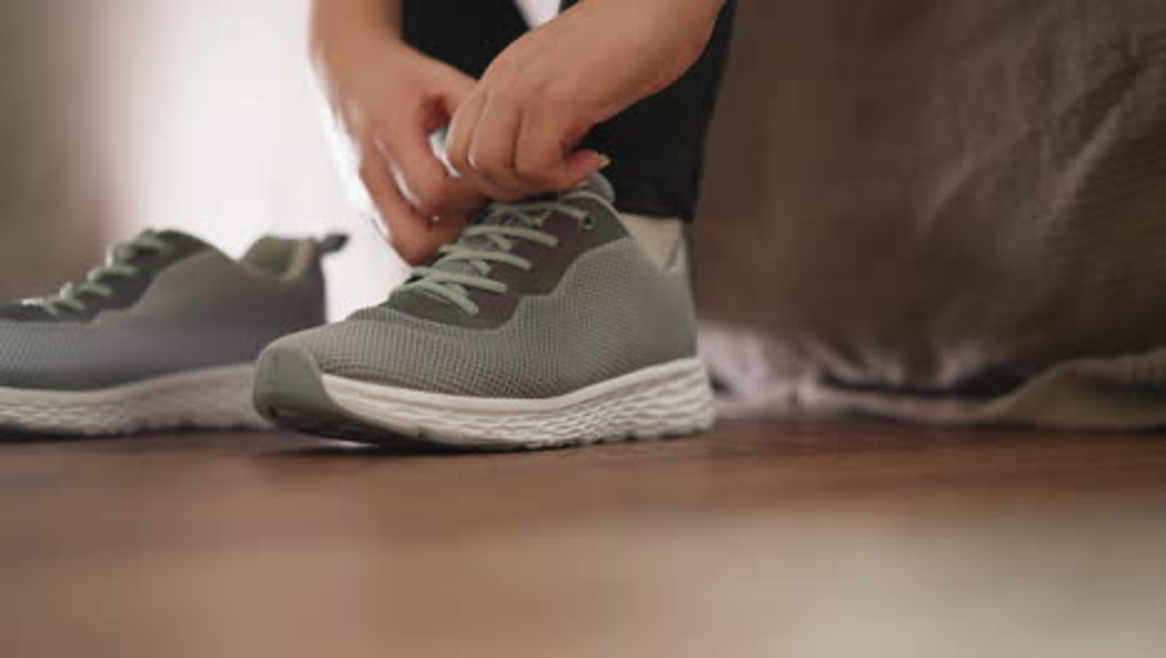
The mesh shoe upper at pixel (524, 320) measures 88 mm across.
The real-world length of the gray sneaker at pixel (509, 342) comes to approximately 253 mm.
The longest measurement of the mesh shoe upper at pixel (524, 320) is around 238 mm.
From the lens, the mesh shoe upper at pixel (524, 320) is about 1049 mm away.
